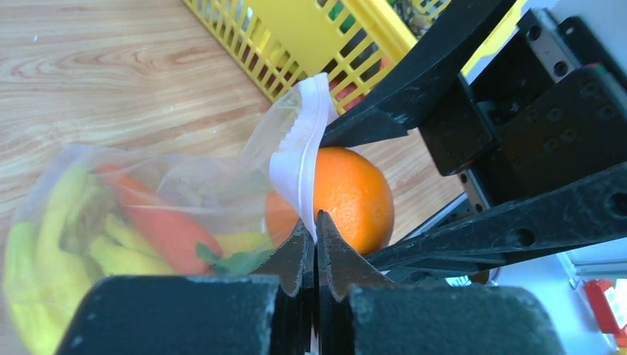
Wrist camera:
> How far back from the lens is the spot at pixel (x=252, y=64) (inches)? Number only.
16.6
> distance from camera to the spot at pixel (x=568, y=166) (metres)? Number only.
0.126
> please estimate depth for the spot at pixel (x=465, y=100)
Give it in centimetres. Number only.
16.7
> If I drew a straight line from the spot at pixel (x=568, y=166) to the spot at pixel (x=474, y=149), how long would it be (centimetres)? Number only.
4.7
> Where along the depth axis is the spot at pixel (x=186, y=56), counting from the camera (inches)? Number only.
16.4
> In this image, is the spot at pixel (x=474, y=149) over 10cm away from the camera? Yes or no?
Yes.
